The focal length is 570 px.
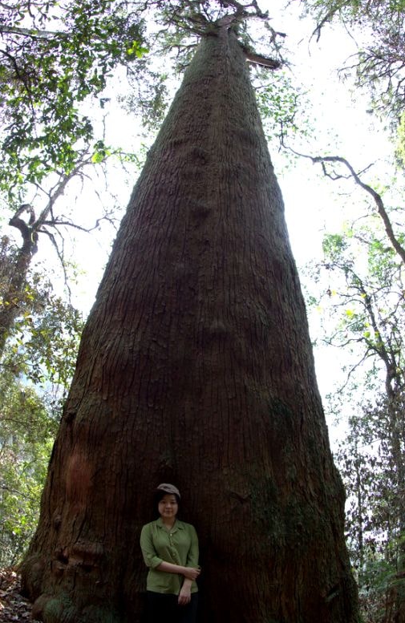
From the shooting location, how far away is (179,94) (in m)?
6.19

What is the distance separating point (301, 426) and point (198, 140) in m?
2.84

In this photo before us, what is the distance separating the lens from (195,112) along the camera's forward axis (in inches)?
223

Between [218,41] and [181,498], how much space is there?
5.59m

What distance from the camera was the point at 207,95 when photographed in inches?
233

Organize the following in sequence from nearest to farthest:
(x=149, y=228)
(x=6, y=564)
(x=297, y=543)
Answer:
(x=297, y=543) < (x=149, y=228) < (x=6, y=564)

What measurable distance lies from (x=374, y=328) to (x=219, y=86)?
7458 millimetres

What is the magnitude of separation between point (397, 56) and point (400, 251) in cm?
370

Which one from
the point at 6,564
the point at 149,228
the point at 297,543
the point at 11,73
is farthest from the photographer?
the point at 6,564

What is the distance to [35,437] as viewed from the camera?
913cm

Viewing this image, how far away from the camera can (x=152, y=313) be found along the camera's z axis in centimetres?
413

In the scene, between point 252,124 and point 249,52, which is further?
point 249,52

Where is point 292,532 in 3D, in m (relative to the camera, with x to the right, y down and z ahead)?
(0.57, 1.41, 3.55)

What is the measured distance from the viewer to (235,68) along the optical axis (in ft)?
21.2

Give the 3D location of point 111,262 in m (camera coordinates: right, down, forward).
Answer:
(-0.75, -0.40, 4.70)

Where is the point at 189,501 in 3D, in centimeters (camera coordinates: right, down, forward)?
(-8, 121, 357)

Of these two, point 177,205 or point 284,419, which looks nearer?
point 284,419

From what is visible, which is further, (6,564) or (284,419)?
(6,564)

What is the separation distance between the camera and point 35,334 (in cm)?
780

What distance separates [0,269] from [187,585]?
6689mm

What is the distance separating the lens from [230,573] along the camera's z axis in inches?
134

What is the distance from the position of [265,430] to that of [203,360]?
647mm

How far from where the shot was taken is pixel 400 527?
20.6 ft
